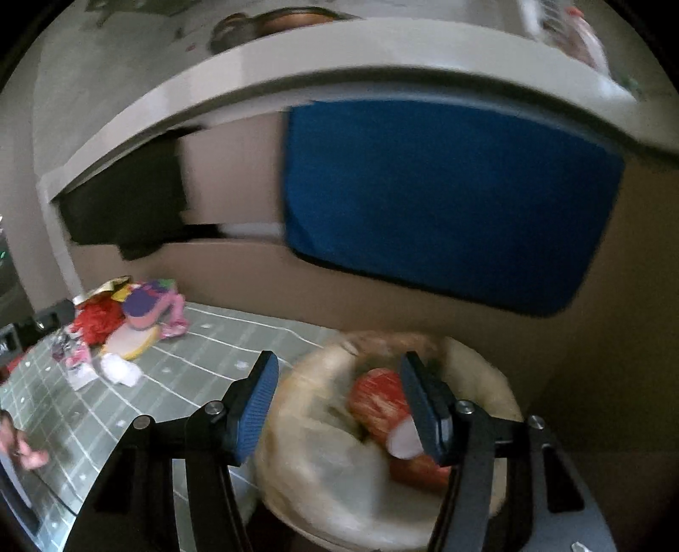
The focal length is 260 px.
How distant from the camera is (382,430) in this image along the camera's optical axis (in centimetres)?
20.1

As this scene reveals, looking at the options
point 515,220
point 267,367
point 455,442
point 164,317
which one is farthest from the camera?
point 164,317

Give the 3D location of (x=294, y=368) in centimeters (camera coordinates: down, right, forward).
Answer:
(8.1, -4.3, 25.3)

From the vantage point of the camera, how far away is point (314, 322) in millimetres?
356

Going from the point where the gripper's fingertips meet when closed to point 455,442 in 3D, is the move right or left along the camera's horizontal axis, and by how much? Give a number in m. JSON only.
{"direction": "right", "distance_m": 0.034}

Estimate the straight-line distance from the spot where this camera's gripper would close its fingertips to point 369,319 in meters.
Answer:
0.204

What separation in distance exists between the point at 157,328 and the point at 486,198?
1.524ft

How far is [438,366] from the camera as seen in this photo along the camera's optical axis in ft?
0.887

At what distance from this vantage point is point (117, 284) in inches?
13.42

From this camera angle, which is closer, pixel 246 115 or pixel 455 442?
pixel 455 442

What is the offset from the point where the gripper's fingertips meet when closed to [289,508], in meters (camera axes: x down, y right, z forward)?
(0.128, -0.037, 0.012)

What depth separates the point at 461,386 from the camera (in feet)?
0.794

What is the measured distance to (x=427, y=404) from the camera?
0.077 m

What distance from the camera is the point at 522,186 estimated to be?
19.0cm

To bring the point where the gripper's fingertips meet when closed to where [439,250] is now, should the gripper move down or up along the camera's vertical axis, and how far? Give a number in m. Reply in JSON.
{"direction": "up", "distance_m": 0.075}

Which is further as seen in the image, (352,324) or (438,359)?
(352,324)

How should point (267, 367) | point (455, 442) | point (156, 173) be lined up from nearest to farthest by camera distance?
point (455, 442) → point (267, 367) → point (156, 173)

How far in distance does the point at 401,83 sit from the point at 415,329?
28.0cm

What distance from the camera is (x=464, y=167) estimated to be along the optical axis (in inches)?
7.91

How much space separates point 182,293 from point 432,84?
0.476 meters

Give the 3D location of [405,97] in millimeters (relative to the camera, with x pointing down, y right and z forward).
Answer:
(-179, 64, 191)

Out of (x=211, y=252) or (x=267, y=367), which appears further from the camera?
(x=211, y=252)

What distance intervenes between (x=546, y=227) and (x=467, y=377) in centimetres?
18.0

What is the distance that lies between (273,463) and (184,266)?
13.15 inches

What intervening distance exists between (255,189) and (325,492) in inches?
11.87

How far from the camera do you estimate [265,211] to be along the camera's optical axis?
28.8 cm

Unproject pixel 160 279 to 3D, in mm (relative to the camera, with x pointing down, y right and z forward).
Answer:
(-14, -306, 379)
